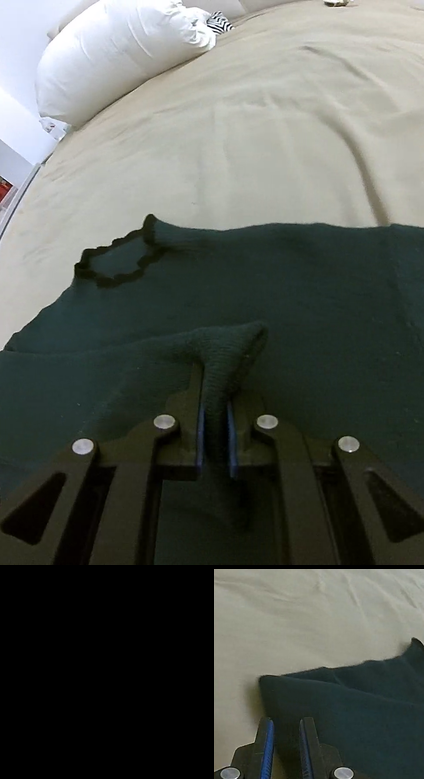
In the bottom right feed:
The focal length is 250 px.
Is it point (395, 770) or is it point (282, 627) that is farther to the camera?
point (282, 627)

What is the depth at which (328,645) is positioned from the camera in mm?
302

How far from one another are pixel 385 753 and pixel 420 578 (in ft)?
1.638

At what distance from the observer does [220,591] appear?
32.0 cm

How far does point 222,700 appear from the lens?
0.216 metres

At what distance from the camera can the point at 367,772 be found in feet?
0.634

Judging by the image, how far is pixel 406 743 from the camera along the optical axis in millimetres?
224

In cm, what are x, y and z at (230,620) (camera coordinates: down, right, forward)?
(-6.6, -10.8, 28.8)

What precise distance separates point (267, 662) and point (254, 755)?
175 mm

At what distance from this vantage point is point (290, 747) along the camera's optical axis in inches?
7.78

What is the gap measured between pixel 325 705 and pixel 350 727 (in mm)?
31

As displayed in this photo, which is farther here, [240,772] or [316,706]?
[316,706]

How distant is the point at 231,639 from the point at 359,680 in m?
0.148

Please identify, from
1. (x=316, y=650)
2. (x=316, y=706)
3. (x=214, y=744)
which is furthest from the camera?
(x=316, y=650)

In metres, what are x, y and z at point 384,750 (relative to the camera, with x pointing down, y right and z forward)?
(0.068, 0.060, 0.212)

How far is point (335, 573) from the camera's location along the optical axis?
0.437 meters

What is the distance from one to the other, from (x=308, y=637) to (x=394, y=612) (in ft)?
0.598

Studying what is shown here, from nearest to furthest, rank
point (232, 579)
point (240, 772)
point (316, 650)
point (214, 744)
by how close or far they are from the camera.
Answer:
point (240, 772), point (214, 744), point (316, 650), point (232, 579)

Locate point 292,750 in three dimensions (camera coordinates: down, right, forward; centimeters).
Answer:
(6.2, -2.1, 19.6)

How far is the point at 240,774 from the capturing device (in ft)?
0.252

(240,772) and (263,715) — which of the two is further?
(263,715)

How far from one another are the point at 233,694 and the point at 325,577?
0.944 ft

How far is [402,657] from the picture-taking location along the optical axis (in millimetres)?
315
